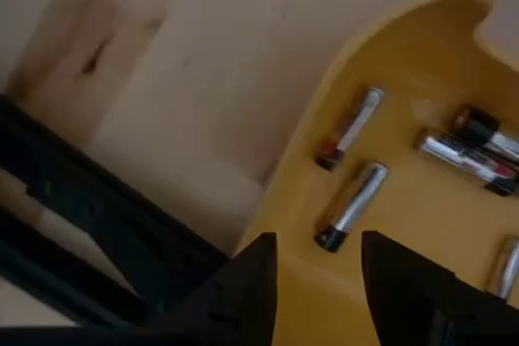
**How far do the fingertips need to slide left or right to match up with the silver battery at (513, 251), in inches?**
Right: 4.2in

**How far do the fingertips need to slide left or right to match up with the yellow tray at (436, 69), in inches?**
Right: 2.2in

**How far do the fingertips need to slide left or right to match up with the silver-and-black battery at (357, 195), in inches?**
Right: 1.0in

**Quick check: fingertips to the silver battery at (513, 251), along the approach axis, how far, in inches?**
2.5in

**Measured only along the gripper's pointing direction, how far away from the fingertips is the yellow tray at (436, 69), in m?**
0.064m

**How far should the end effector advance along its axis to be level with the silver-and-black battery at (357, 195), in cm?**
6.7cm

